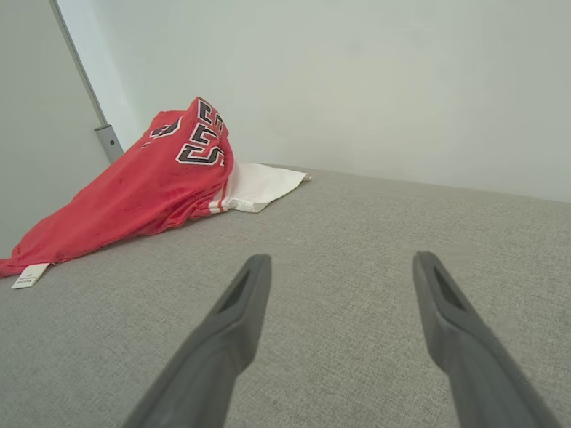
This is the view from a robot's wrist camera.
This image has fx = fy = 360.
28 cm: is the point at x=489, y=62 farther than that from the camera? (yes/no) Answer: Yes
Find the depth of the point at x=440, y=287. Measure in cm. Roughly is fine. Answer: Approx. 9 cm
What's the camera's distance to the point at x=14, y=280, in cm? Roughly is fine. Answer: Approx. 43 cm
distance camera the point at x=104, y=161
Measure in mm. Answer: Approx. 1130 mm
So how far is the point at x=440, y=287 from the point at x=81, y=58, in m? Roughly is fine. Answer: Approx. 1.22 m
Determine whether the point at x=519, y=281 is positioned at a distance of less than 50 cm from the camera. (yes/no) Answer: Yes
